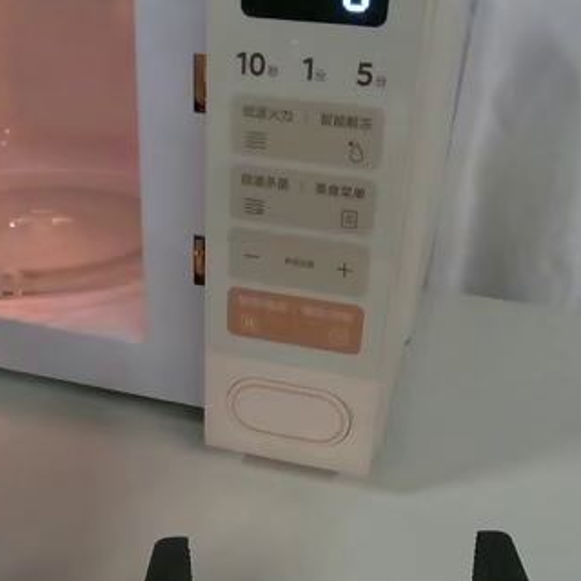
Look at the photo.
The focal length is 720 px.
Prompt: Okay, and how long is the button (inches)?
Response: Approx. 2.3 inches.

Prompt: Depth of the button from the viewer (inches)?
Response: Approx. 12.9 inches.

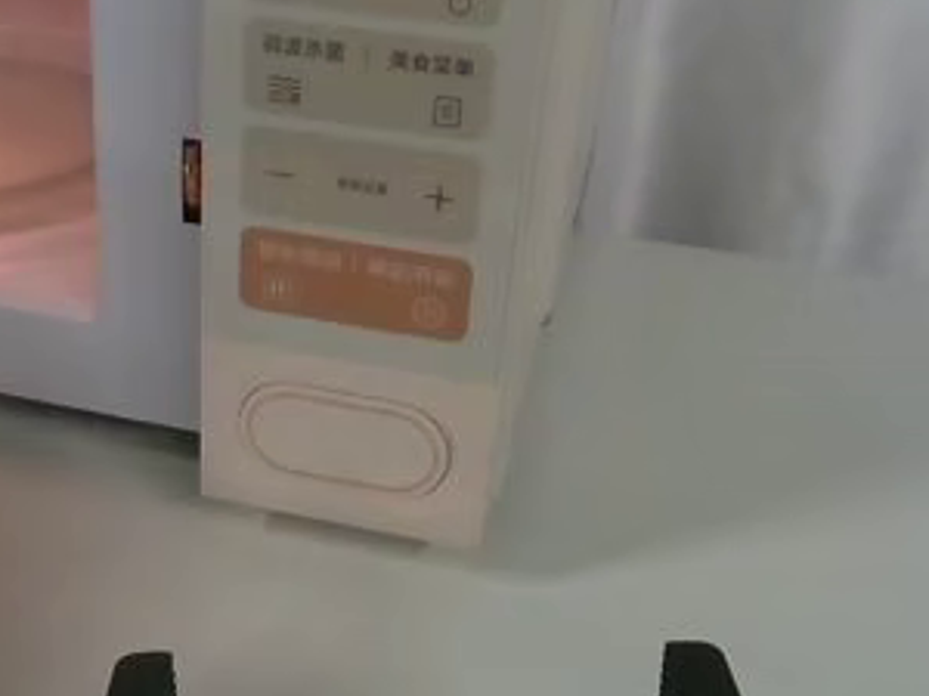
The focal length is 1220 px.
Prompt: Depth of the button from the viewer (inches)?
Response: Approx. 12.9 inches.

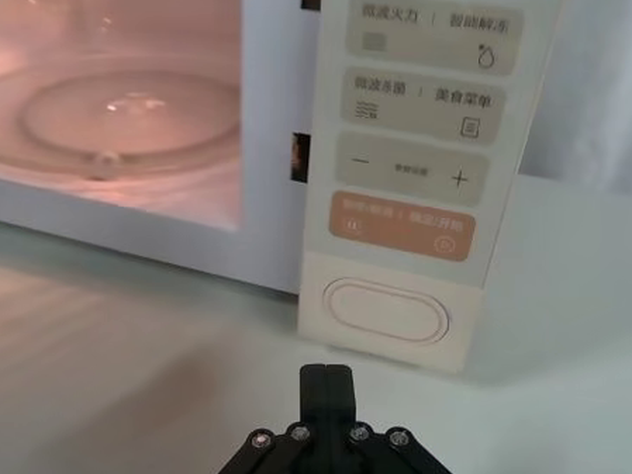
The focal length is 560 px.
Prompt: Depth of the orange key from the viewer (inches)?
Response: Approx. 9.1 inches.

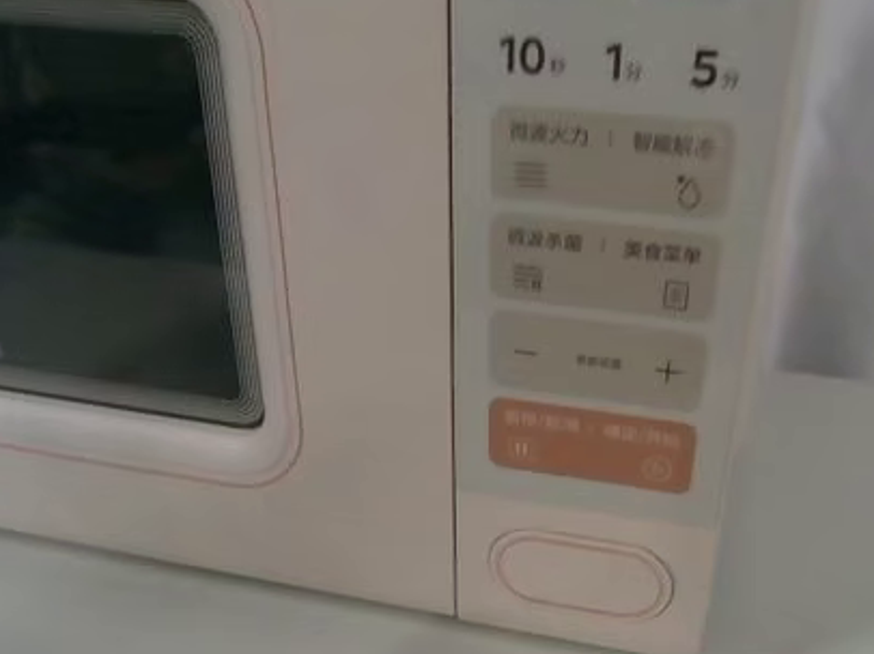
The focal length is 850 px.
Prompt: Depth of the orange rectangular key from the viewer (inches)?
Response: Approx. 9.5 inches.

